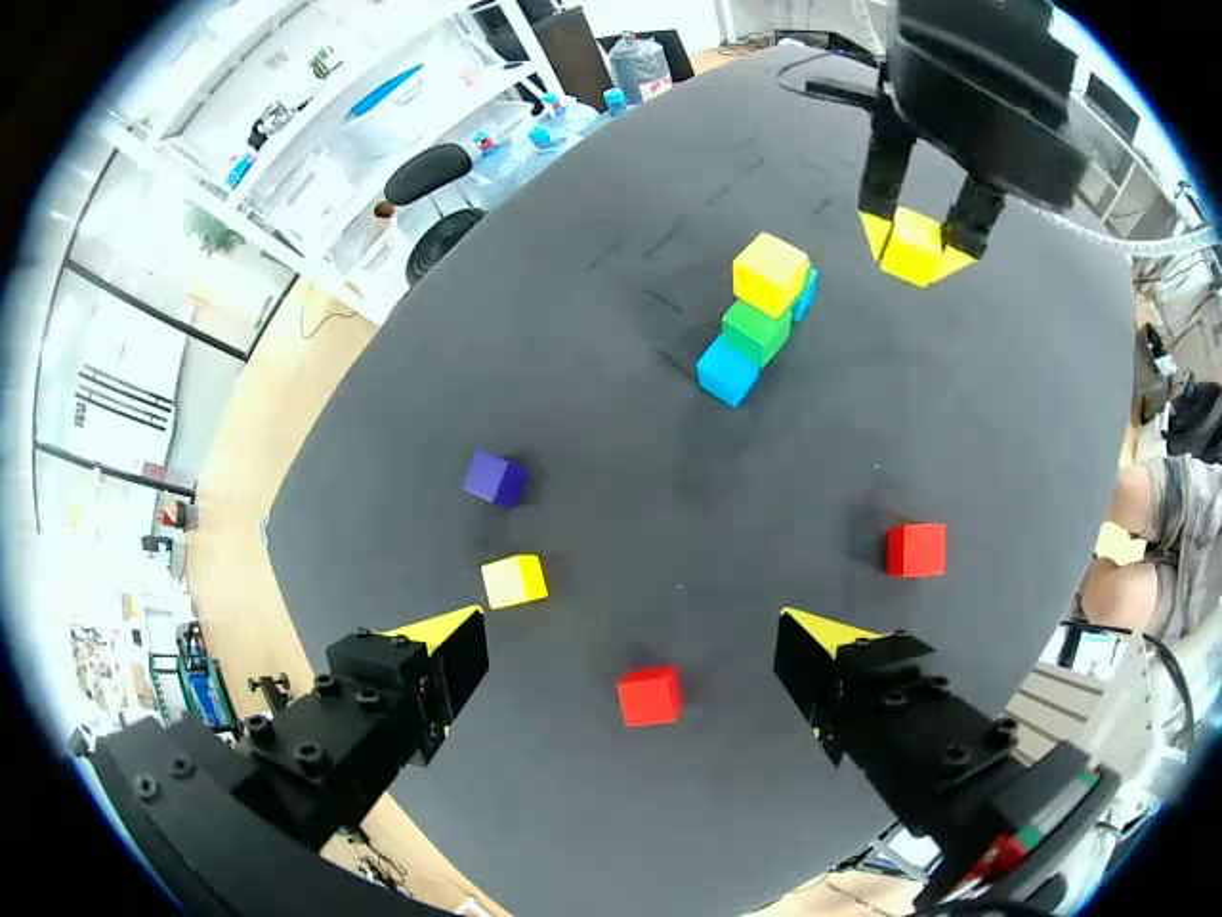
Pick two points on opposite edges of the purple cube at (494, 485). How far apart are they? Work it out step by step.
Real span ≈ 3.4 cm
Opposite edges: (489, 503), (505, 456)
Span in pixels = √((505 − 489)² + (503 − 456)²) = 50 px
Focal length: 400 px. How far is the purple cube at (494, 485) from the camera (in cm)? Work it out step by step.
Depth = focal length × real span / span in pixels = 400 × 3.4 / 50 = 27.2 cm
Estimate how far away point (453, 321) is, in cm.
34.4
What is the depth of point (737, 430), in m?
0.256
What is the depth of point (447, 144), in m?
0.786
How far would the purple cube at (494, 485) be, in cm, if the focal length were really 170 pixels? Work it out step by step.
Depth = focal length × real span / span in pixels = 170 × 3.4 / 50 = 11.6 cm
